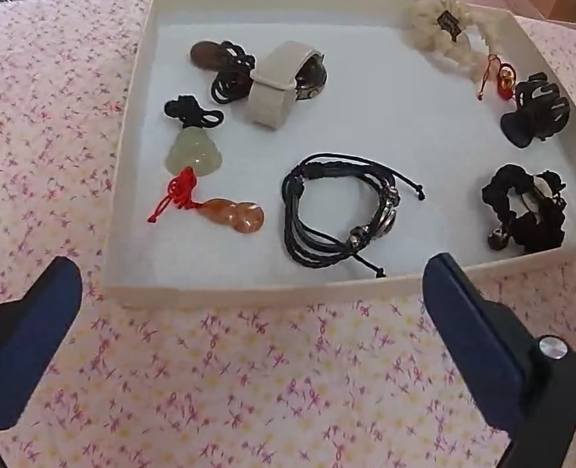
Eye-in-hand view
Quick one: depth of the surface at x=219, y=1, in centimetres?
29 centimetres
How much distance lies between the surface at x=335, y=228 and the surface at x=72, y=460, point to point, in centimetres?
18 centimetres
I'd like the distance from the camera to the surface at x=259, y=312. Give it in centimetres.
21 centimetres
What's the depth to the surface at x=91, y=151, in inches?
9 inches
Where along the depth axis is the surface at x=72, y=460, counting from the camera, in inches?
6 inches
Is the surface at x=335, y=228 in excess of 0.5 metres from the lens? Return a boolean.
False
